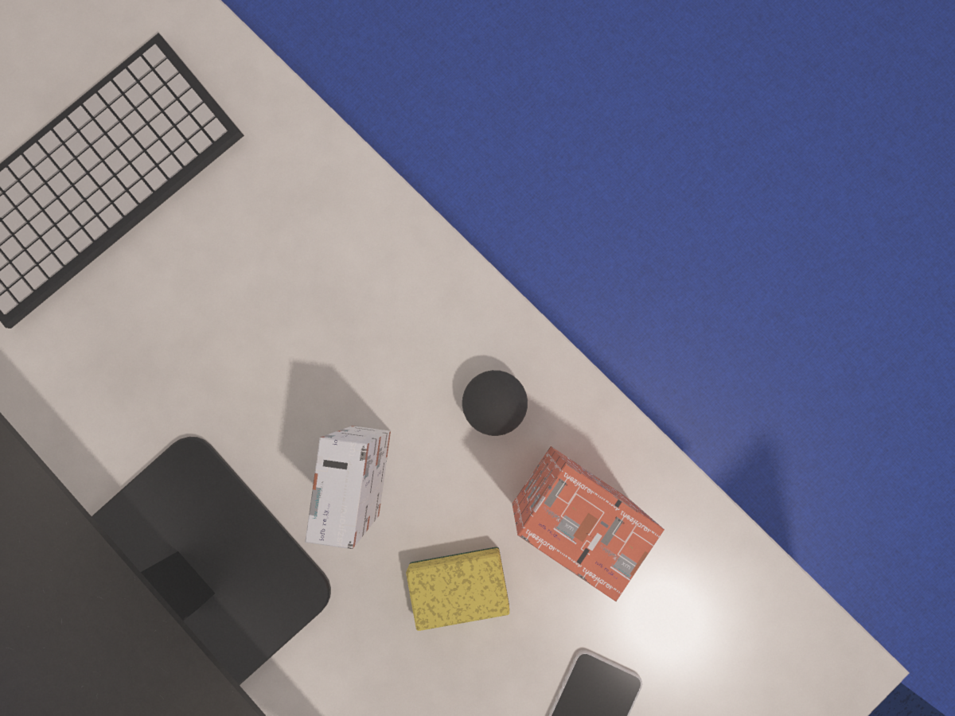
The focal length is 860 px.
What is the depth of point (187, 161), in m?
0.84
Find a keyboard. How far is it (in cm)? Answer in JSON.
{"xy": [102, 172], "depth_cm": 84.3}
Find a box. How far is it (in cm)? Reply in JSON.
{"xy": [347, 485], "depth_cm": 68.4}
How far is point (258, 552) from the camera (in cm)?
83.9
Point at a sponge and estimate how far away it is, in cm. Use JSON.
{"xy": [458, 589], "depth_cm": 81.0}
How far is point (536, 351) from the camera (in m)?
0.85
